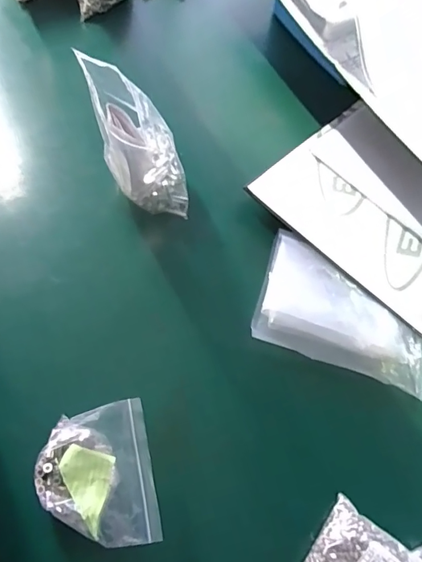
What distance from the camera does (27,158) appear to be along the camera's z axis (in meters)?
0.690

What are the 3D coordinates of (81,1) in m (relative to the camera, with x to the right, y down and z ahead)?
(-0.252, -0.528, 0.830)

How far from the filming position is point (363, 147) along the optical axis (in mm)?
814

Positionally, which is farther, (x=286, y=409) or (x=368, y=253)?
(x=368, y=253)

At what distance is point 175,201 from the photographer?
67.6cm

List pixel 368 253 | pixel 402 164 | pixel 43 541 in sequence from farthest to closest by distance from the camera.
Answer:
pixel 402 164, pixel 368 253, pixel 43 541

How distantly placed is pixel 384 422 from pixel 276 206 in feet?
1.126

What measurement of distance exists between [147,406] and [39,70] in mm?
635

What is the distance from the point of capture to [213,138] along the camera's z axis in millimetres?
868

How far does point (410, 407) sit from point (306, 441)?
0.498 feet

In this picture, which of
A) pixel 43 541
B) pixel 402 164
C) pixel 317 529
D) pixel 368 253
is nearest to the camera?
pixel 43 541

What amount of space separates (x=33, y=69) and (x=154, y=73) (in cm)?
23.3

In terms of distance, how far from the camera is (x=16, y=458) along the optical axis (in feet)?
1.619

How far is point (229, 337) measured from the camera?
24.09 inches

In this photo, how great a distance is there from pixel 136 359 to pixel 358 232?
0.393 meters

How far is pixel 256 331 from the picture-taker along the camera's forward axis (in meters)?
0.612

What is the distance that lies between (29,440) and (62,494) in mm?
90

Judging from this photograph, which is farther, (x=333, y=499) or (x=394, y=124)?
(x=394, y=124)

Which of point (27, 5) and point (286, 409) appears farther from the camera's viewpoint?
point (27, 5)

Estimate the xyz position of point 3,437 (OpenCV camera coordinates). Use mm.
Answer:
(-264, 200, 504)

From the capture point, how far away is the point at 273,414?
58.3 cm

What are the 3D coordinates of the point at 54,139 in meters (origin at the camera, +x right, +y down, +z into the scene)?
(-0.268, -0.236, 0.714)

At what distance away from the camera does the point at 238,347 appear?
60.7cm
